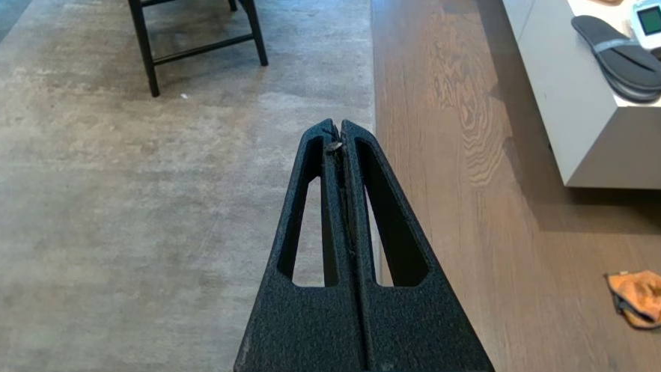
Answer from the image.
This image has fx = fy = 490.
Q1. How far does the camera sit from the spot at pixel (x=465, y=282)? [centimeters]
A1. 126.4 centimeters

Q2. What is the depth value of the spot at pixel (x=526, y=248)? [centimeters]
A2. 132.7 centimeters

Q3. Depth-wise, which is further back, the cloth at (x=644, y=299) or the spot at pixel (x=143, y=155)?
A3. The spot at pixel (x=143, y=155)

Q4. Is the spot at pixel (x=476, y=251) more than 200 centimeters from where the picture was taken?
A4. No

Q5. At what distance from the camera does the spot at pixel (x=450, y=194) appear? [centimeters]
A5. 142.1 centimeters

